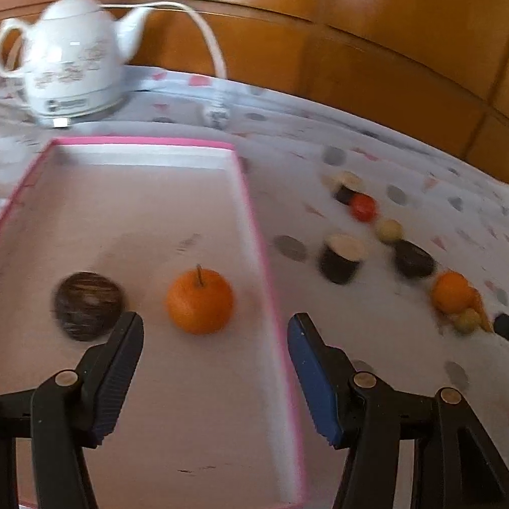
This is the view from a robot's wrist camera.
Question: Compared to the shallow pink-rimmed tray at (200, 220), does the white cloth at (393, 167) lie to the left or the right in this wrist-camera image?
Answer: right

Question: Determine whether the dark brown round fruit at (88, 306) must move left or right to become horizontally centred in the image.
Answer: right

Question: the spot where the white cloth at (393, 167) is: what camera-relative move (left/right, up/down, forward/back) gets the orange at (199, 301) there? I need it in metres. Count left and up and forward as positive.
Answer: -0.255, +0.128, +0.203

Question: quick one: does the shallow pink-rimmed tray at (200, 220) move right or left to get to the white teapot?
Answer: left

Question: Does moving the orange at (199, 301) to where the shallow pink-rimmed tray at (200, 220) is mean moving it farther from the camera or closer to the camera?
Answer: farther

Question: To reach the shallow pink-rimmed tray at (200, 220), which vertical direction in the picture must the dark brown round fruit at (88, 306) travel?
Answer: up

